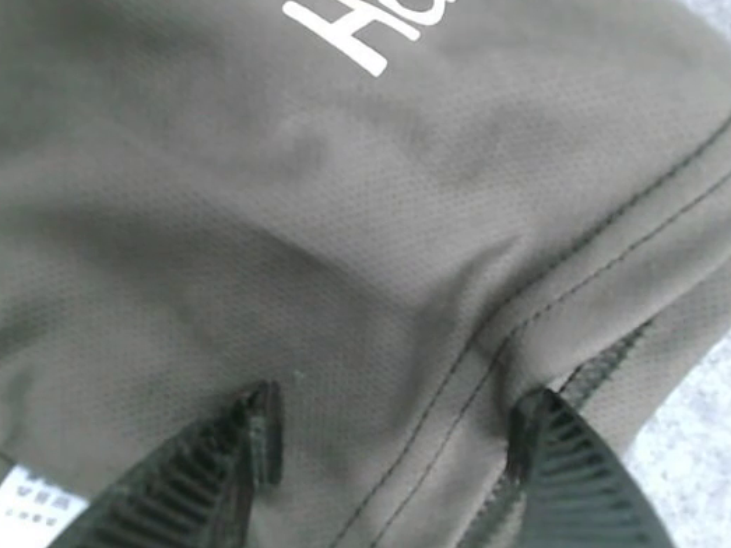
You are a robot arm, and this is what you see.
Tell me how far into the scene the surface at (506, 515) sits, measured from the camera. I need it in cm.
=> 11.8 cm.
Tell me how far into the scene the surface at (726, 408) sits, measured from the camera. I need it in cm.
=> 13.6 cm.
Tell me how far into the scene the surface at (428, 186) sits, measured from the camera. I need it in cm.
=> 12.4 cm.
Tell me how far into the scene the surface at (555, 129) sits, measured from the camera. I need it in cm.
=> 11.7 cm.
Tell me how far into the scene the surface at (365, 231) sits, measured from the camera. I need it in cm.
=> 12.1 cm.
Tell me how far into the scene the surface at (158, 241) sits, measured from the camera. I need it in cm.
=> 11.9 cm.
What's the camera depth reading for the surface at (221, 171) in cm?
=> 11.9 cm.
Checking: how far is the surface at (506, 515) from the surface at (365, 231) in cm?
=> 6.0 cm.
